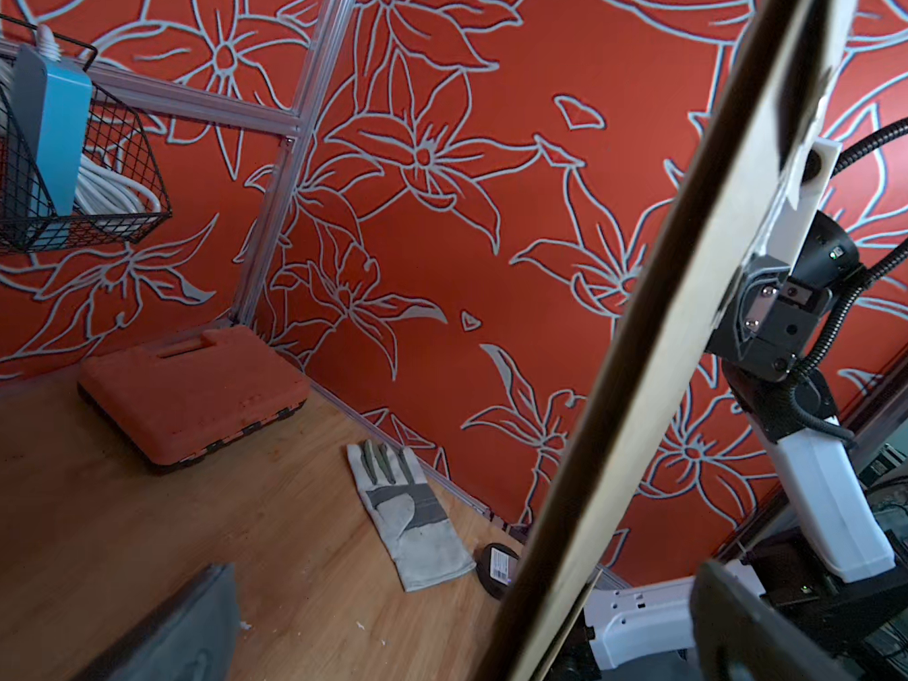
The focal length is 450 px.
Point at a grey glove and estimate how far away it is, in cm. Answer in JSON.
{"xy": [400, 501], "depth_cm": 74.2}
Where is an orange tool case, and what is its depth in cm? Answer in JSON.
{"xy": [189, 394], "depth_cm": 64.8}
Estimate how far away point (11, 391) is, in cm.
58.8
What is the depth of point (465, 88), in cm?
74.2
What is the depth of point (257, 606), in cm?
52.1
